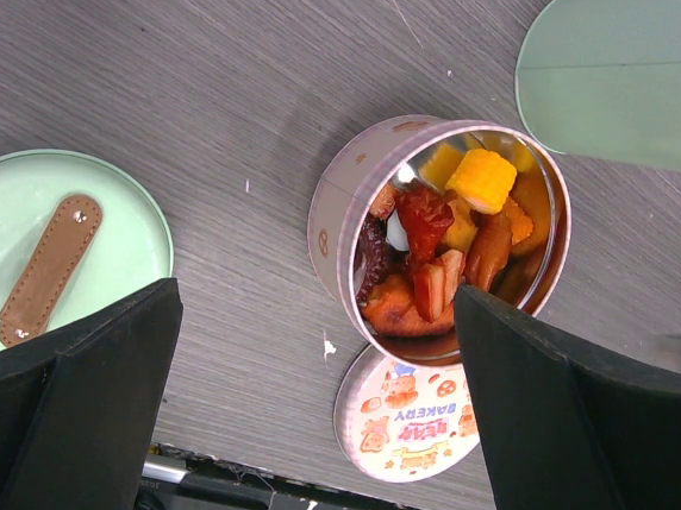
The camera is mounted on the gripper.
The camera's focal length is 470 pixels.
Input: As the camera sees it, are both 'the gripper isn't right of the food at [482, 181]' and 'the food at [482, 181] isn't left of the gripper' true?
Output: yes
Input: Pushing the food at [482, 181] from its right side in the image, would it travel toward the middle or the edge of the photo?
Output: the middle
